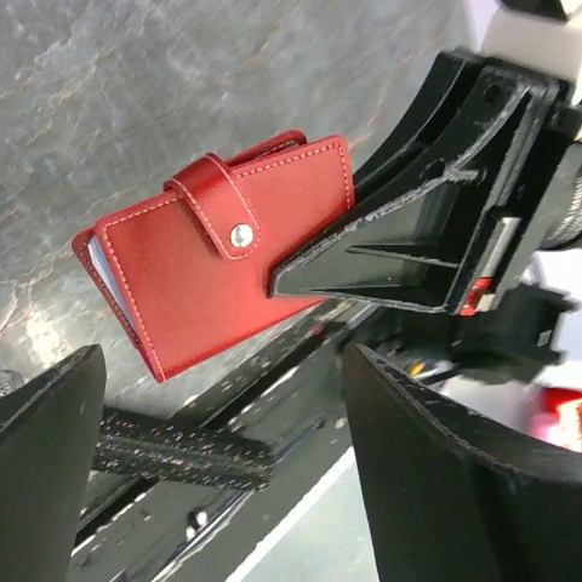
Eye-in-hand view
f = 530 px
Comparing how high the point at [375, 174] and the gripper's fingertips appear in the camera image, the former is higher.
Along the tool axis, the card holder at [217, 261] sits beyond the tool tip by 0.07 m.
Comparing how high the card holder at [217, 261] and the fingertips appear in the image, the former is higher.
